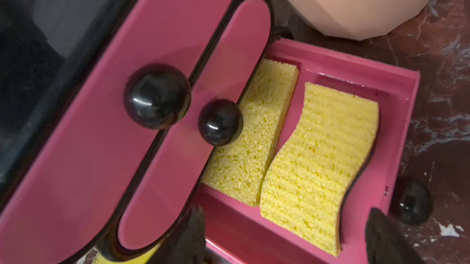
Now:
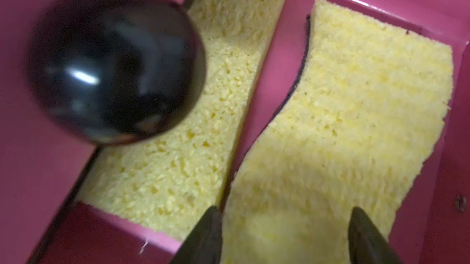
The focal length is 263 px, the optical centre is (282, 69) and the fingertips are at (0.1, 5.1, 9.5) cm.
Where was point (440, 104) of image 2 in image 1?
[370, 135]
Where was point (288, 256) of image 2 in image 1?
[290, 212]
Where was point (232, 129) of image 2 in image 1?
[267, 149]
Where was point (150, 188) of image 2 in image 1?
[231, 178]
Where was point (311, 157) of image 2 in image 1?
[301, 163]
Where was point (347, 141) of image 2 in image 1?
[320, 155]
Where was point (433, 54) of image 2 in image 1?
[368, 107]
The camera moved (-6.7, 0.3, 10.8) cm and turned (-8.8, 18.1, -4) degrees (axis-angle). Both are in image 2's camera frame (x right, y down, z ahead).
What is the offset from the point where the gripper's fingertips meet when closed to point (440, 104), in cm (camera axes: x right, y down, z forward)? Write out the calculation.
In image 1: (370, 135)
Lens distortion: small
Without the rotation = (370, 135) rotated by (8.8, -18.1, 4) degrees = (280, 94)
Shift in x = 280 - 440 = -160 px
Pixels from centre = 280 - 282 = -2 px
Depth = (focal length · move right - pixels from centre · move ahead) / shift = (263 · (-6.7) - (-2) · 10.8) / (-160) = (-1762.1 - (-21.6)) / (-160) = -1740.5 / (-160) = 10.9 cm
Right of the camera = (x - centre x) · depth / focal length = (440 - 282) · 10.9 / 263 = 6.5 cm
Down from the camera = (y - centre y) · depth / focal length = (104 - 69) · 10.9 / 263 = 1.5 cm
Offset = (right, down, depth) - fingertips = (6.5, 1.5, 10.9) - (0.1, 5.1, 9.5) = (6.4, -3.6, 1.4) cm
Would the fingertips close on that exact spot? no
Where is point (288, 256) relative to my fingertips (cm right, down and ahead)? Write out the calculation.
In image 1: (290, 212)
Lens distortion: small, but non-square pixels can throw off triangulation
Estimated depth ≈ 9.7 cm
Right of the camera ≈ 0.2 cm
Down from the camera ≈ 6.4 cm
Offset = (right, down, depth) - fingertips = (0.2, 6.4, 9.7) - (0.1, 5.1, 9.5) = (0.1, 1.3, 0.2) cm
Would the fingertips close on that exact spot? maybe
